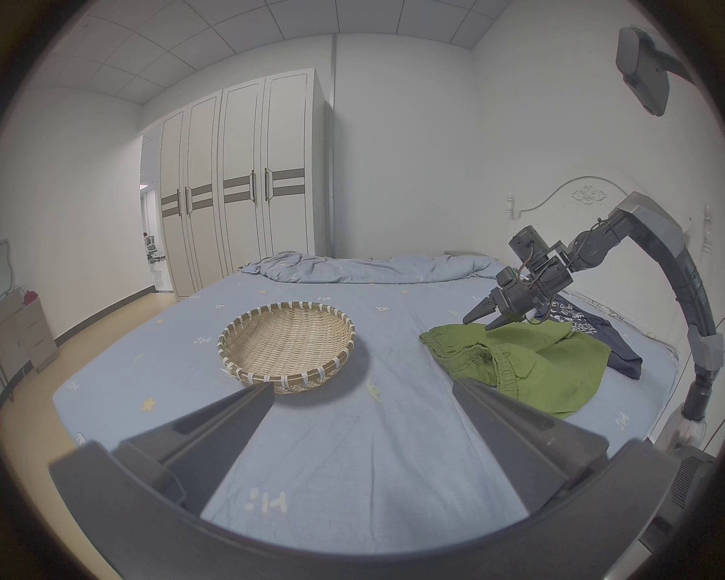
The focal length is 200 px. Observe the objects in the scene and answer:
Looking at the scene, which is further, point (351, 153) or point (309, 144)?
point (351, 153)

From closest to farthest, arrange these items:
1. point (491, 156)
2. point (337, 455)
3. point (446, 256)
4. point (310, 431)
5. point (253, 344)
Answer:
point (337, 455), point (310, 431), point (253, 344), point (446, 256), point (491, 156)

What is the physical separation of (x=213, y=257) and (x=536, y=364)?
6.481ft

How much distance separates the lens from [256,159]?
115.5cm

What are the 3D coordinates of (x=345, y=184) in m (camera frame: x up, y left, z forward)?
(0.984, 0.163, 1.683)

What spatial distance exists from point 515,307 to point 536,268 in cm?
7.9

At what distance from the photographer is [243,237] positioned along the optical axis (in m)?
1.354

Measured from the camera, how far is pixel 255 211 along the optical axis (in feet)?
4.225

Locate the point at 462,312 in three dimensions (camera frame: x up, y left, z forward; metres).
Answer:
(-0.076, -0.332, 0.608)

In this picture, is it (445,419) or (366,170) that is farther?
(366,170)

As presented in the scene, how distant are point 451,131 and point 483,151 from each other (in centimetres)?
38.3

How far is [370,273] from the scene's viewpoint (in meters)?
0.951

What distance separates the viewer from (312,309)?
0.493 meters

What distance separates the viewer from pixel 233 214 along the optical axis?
1.287 m

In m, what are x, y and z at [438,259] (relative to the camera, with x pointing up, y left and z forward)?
(0.180, -0.442, 1.100)

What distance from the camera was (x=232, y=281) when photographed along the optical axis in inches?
36.99

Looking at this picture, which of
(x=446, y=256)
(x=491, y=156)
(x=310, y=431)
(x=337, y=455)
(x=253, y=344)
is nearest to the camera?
(x=337, y=455)

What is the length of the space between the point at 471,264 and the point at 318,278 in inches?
33.22

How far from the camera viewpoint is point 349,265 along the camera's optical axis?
3.332 feet

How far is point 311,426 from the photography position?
0.251 metres

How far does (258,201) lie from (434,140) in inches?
65.11

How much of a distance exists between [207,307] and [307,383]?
2.087 feet
